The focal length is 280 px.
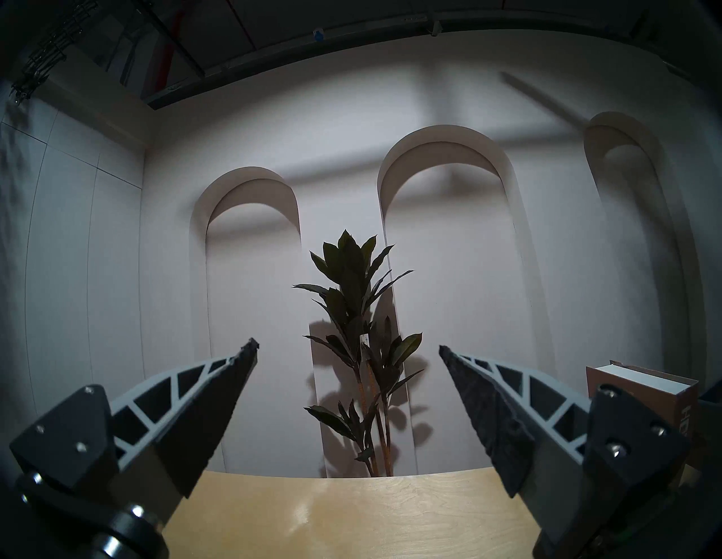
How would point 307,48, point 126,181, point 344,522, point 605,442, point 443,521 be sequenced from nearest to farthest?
point 605,442 < point 443,521 < point 344,522 < point 126,181 < point 307,48

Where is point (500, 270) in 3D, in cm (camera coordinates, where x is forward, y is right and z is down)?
(158.7, 87.6, -4.3)

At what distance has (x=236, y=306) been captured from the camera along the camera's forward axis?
1828mm

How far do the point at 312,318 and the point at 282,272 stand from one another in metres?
0.44

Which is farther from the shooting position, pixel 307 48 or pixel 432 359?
pixel 307 48

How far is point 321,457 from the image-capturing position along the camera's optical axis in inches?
62.83

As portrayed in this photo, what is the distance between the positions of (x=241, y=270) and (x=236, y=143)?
2.872ft

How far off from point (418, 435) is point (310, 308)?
0.99 metres

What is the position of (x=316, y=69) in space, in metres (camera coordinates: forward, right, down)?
(1.773, -0.265, -1.468)

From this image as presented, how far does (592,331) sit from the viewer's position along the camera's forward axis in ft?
4.21

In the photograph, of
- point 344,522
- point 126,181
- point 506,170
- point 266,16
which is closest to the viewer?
point 344,522

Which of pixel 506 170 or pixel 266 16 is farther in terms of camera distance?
pixel 266 16

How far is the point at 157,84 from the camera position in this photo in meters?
2.51

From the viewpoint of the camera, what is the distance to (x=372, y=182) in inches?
62.65

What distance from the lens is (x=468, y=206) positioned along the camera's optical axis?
1.67 meters

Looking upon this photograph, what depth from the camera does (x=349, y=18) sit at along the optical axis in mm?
2783

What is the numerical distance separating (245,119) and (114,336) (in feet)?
5.47

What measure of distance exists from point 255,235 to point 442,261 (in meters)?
1.25

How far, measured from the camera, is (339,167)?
1637 mm

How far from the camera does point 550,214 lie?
55.14 inches

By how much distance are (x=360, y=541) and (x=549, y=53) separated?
269.2cm

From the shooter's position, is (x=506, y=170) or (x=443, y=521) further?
(x=506, y=170)

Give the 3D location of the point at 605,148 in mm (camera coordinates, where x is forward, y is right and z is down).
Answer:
(1556, 1752, -904)
